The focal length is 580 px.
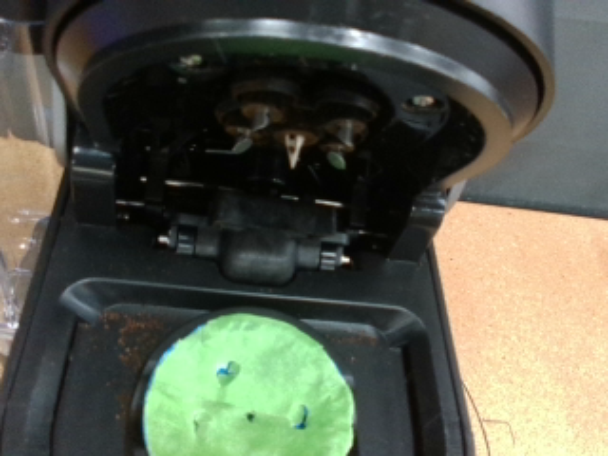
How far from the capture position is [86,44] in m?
0.103

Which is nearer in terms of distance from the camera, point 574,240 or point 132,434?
point 132,434

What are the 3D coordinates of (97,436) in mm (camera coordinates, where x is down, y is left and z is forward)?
(51, 52, 142)

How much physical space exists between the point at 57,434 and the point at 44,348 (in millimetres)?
21

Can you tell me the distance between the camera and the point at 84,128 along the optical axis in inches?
5.84

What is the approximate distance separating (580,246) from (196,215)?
1.786ft

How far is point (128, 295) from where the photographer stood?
16.3 centimetres

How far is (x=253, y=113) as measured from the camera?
12.1 centimetres

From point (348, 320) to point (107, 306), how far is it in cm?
7.0

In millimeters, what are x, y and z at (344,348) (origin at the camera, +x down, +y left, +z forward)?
(36, -9, 174)

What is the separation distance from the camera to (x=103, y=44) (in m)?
0.100

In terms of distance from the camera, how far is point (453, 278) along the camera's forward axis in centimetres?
54.2

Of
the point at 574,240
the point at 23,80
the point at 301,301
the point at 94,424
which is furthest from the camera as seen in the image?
the point at 574,240

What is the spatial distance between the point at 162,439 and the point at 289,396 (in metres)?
0.033

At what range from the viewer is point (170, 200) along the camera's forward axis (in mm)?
182

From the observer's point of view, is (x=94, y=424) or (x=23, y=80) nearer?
(x=94, y=424)

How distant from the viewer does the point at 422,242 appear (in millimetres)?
180

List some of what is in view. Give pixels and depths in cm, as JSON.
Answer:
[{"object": "pod", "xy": [247, 394], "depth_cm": 14.7}]
